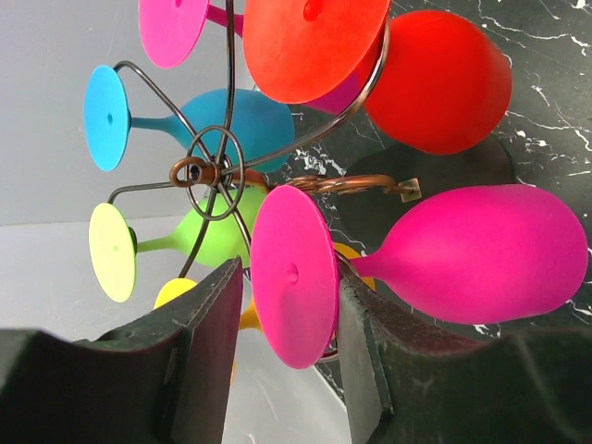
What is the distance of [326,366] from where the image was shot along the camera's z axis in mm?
575

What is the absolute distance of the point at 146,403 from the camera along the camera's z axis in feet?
0.188

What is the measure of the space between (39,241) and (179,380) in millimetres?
622

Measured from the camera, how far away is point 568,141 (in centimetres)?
35.4

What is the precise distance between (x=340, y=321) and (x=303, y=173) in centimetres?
47.4

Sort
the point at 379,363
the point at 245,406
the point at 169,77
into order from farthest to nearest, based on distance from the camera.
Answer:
the point at 169,77
the point at 245,406
the point at 379,363

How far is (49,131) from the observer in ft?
1.697

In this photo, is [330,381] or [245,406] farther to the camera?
[330,381]

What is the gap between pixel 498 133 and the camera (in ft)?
1.293

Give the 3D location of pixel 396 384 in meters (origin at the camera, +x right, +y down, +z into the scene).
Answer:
(0.018, 0.027, 0.060)

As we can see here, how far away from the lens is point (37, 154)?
1.725 feet

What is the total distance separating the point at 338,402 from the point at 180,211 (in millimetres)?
491

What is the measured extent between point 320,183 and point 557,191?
25.0 cm

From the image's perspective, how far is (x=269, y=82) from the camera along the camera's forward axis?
154 mm

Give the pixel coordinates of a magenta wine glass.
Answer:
(481, 254)

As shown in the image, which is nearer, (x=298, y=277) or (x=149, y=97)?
(x=298, y=277)

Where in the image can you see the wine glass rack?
[215,173]

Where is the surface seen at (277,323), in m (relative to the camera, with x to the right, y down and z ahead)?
(-0.005, 0.043, 0.159)

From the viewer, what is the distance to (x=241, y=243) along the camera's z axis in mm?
327
